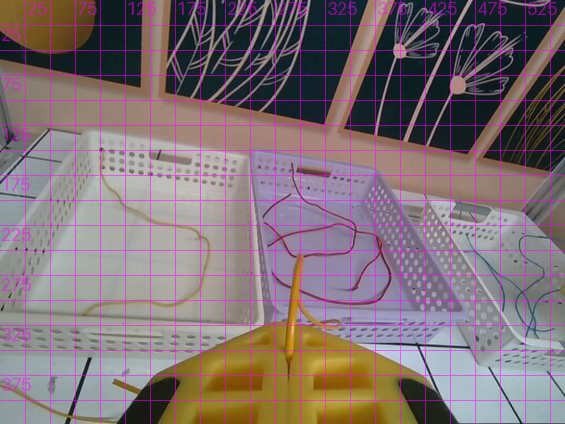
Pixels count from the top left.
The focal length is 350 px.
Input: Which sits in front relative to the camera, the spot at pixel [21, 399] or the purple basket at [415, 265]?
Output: The spot at pixel [21, 399].
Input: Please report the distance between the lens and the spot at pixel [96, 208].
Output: 51.2 cm.
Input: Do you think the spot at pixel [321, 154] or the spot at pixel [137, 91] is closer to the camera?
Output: The spot at pixel [137, 91].
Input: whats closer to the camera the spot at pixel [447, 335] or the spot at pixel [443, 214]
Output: The spot at pixel [447, 335].
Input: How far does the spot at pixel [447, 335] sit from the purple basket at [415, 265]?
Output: 10.7 cm.
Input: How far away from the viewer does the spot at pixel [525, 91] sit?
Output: 70.4 cm.
